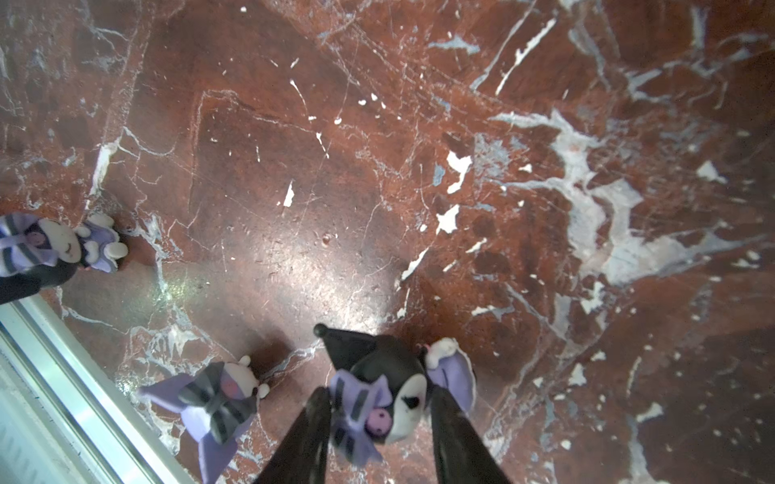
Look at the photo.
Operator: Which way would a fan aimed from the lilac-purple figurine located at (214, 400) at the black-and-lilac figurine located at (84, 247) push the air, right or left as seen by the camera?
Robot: left
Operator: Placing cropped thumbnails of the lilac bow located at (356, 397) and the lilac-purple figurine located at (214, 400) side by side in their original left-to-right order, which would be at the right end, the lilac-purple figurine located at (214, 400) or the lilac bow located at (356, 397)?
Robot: the lilac bow
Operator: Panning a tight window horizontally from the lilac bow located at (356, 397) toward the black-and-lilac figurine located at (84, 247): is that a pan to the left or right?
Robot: left
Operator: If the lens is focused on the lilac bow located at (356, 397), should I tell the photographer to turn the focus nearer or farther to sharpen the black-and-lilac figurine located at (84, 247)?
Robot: farther
